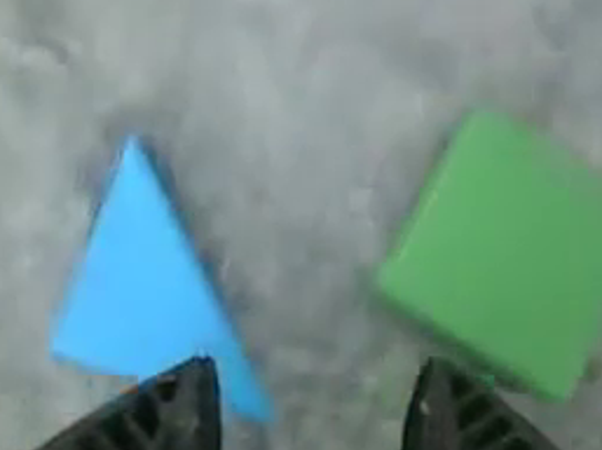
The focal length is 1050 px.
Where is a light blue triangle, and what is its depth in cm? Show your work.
Position in the image: (134, 296)
Edges: (50, 349), (207, 274)
Apparent span = sqrt((207 - 50)**2 + (349 - 274)**2) = 174 px
Physical span ~ 2.5 cm
Depth = focal length * physical span / apparent span = 1050 * 2.5 / 174 = 15.1 cm
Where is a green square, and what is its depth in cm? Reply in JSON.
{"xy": [514, 254], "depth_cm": 16.7}
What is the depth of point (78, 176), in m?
0.164
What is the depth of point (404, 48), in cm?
17.8
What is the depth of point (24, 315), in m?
0.159
